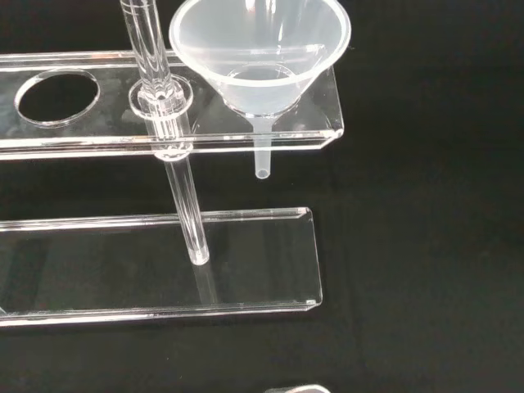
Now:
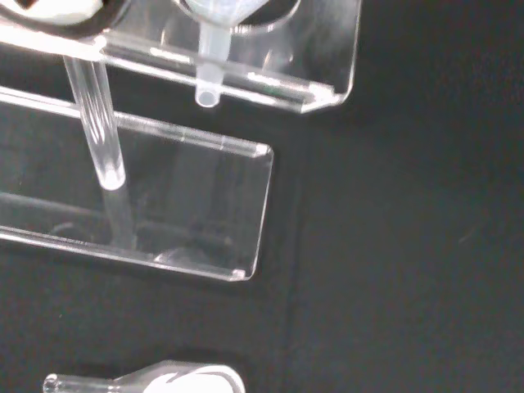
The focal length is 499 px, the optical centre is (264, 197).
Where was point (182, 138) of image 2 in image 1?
[241, 219]
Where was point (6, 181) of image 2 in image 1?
[125, 278]
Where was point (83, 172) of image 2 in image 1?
[177, 258]
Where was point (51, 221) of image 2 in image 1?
[161, 297]
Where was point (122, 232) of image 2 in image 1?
[215, 294]
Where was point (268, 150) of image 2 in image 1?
[307, 210]
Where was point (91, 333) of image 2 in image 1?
[210, 372]
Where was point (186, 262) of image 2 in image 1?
[267, 304]
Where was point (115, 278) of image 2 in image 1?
[218, 328]
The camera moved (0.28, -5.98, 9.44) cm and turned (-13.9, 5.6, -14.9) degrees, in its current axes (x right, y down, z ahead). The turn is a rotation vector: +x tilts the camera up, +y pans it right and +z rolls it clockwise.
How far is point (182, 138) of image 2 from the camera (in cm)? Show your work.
In image 1: (241, 219)
Lens distortion: small
Corrected for the turn = (241, 219) rotated by (13.9, -5.6, 14.9) degrees = (202, 84)
Parallax in y = 84 - 138 = -54 px
Pixels from centre = 84 - 197 = -113 px
Depth = (focal length * move down - pixels from centre * move ahead) / parallax = (499 * (-5.98) - (-113) * 9.44) / (-54) = (-2984.02 - (-1066.72)) / (-54) = -1917.3 / (-54) = 35.5 cm
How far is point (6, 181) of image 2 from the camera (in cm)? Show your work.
In image 1: (125, 278)
Lens distortion: small
Corrected for the turn = (125, 278) rotated by (13.9, -5.6, 14.9) degrees = (70, 112)
Parallax in y = 112 - 181 = -69 px
Pixels from centre = 112 - 197 = -85 px
Depth = (focal length * move down - pixels from centre * move ahead) / parallax = (499 * (-5.98) - (-85) * 9.44) / (-69) = (-2984.02 - (-802.4)) / (-69) = -2181.62 / (-69) = 31.6 cm
